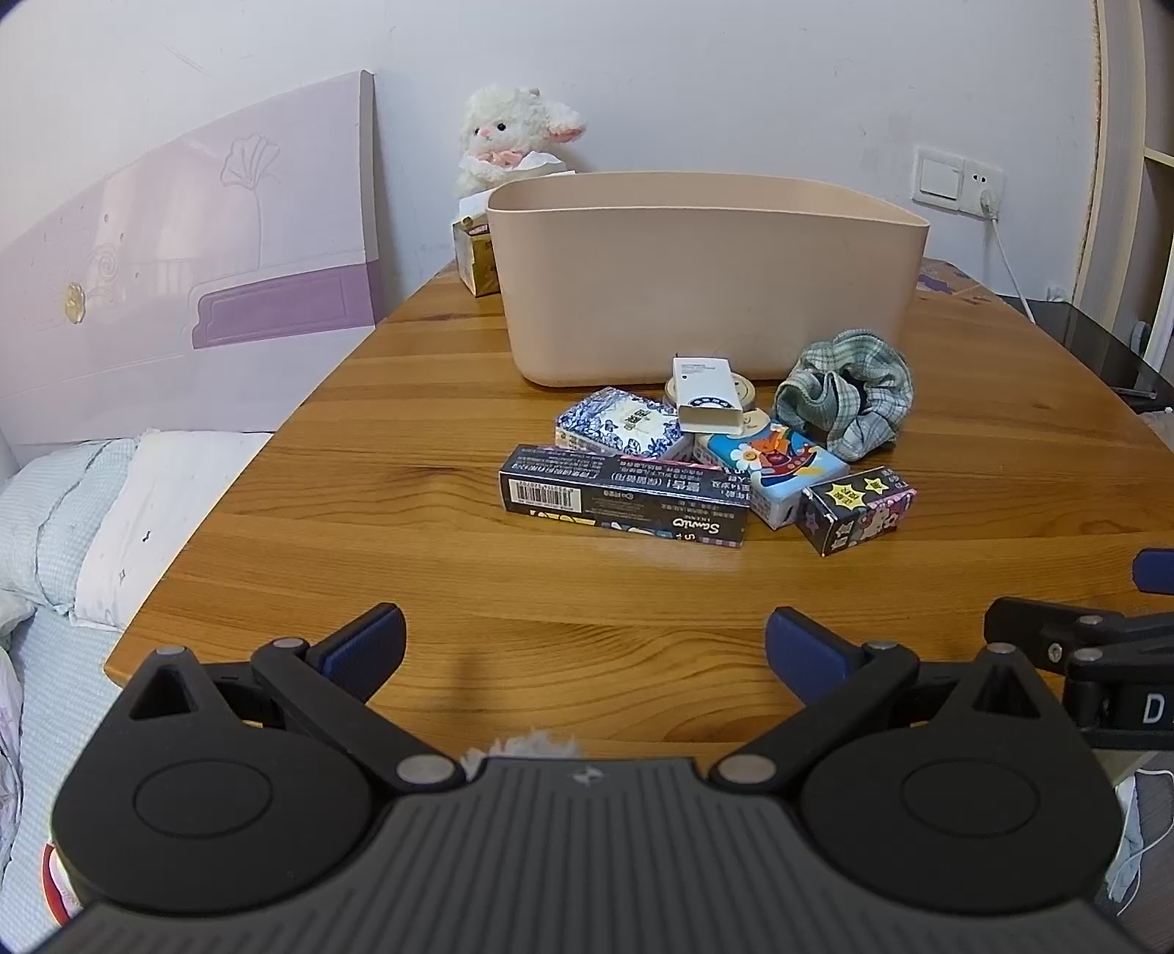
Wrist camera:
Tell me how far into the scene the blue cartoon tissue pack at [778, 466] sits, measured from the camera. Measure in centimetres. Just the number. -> 24.1
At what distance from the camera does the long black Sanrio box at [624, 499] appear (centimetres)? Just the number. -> 23.5
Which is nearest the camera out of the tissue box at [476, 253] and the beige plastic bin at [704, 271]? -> beige plastic bin
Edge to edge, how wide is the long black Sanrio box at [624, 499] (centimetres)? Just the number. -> 3.3
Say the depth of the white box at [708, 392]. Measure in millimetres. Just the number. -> 264
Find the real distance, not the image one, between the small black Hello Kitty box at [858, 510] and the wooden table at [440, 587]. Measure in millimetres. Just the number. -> 179
